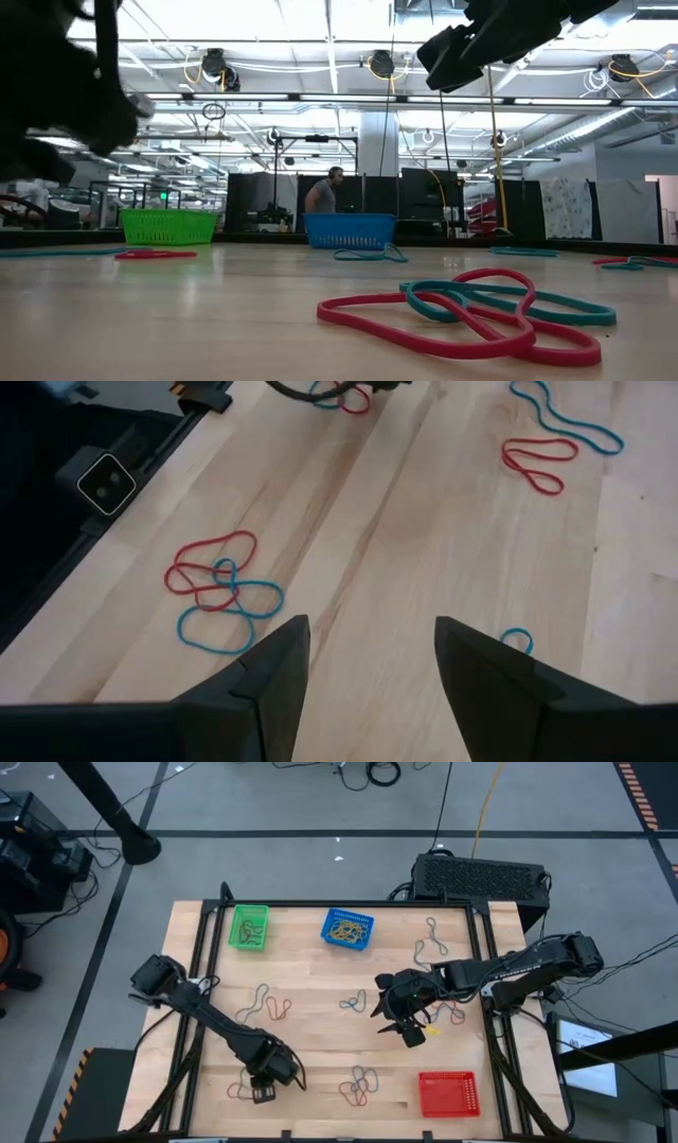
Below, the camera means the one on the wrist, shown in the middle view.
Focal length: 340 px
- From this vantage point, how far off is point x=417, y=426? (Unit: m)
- 0.371 metres.
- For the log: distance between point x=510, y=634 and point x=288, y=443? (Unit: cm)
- 28.0 centimetres.
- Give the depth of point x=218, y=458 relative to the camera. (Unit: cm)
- 35.3 centimetres.
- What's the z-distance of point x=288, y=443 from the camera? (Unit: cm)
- 36.1 centimetres.
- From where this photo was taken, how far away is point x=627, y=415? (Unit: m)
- 0.375 metres.
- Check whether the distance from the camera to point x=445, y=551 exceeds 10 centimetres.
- Yes.
